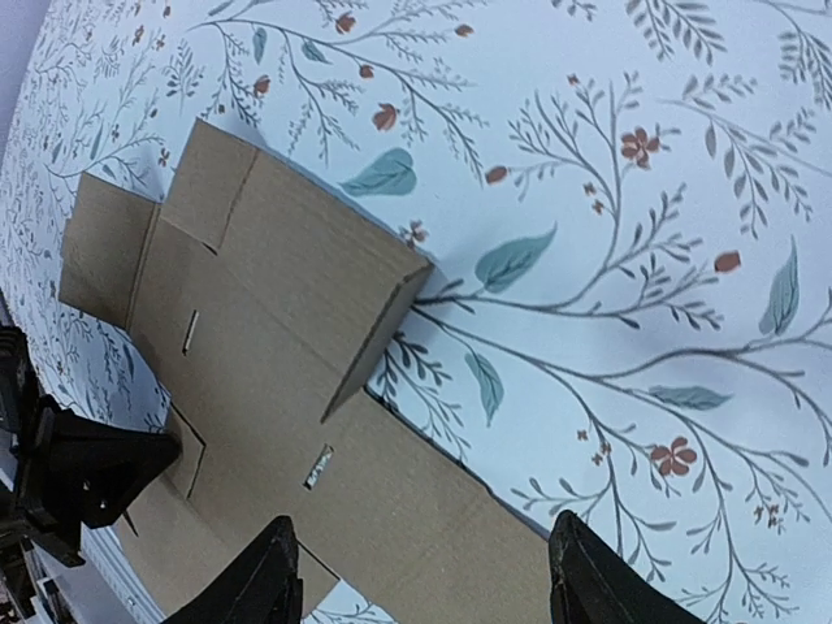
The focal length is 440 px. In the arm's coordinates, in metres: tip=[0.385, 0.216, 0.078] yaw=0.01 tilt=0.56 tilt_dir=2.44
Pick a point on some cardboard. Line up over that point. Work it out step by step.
Cardboard: at (255, 291)
Where the gripper would land: (503, 437)
Offset right in the picture ≈ -0.117 m
Offset up in the picture ≈ 0.055 m
Picture right, in the arm's axes = (cos(yaw), sin(yaw)) = (cos(0.01), sin(0.01)) = (1.000, 0.010)
Picture up, in the arm's axes = (-sin(yaw), cos(yaw)) = (-0.010, 1.000)
Move = offset right × picture right + offset up × picture up = -0.117 × (1.000, 0.010) + 0.055 × (-0.010, 1.000) = (-0.118, 0.054) m
Goal = tip + move = (0.385, 0.216) + (-0.118, 0.054) = (0.267, 0.270) m
Length of the move = √((-0.118)² + 0.054²) = 0.130 m
Already lined up (within 0.02 m)? 0.130 ≥ 0.02, so no
